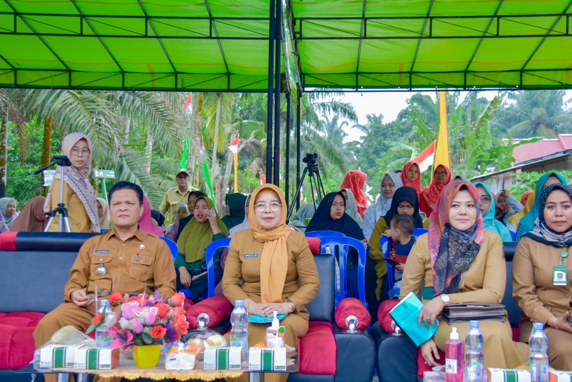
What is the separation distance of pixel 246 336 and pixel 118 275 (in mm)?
1090

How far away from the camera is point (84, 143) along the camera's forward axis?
4.45 m

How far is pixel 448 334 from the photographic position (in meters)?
2.97

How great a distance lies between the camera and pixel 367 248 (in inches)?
189

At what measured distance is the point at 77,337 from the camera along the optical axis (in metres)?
2.87

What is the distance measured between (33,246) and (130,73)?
5.06m

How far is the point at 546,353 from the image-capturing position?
2688mm

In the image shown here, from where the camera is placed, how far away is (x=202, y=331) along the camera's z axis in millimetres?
3303

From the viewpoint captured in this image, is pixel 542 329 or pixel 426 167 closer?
pixel 542 329

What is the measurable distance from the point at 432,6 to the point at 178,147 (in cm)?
829

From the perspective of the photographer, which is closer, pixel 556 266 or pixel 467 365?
pixel 467 365

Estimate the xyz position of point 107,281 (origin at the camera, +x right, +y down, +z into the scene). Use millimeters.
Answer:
(-1149, 581, 3346)

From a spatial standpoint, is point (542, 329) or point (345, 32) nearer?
point (542, 329)

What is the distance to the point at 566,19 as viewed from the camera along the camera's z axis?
21.8 ft

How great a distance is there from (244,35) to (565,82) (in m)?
5.03

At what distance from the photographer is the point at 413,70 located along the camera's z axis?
825cm

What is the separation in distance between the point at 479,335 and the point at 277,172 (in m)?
3.42

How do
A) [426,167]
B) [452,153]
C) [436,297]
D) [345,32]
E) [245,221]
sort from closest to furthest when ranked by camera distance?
[436,297] → [245,221] → [345,32] → [426,167] → [452,153]

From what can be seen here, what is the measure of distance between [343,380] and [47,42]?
259 inches

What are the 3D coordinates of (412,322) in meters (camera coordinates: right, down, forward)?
(0.73, 0.76, 3.01)

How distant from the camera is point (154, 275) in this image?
337cm

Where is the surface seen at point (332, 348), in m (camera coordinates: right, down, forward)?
(0.28, 0.97, 3.21)

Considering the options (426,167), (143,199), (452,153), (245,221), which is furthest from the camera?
(452,153)
